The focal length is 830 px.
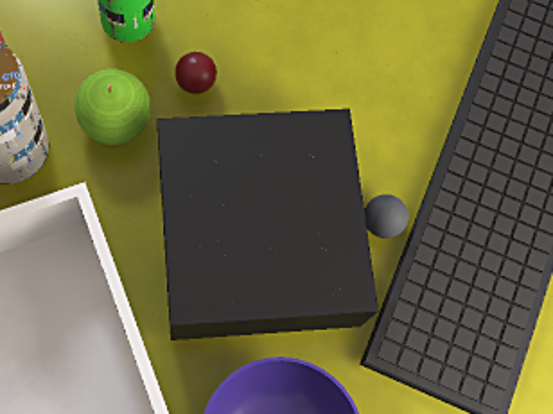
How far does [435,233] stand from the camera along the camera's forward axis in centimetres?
76.6

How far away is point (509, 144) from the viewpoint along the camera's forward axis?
803 millimetres

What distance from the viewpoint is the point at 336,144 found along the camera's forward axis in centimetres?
72.3

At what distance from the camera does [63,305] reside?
28.29 inches

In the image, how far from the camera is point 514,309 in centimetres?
75.1

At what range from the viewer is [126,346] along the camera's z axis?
0.71 m

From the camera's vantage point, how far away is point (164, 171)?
697mm

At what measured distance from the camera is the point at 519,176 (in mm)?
794
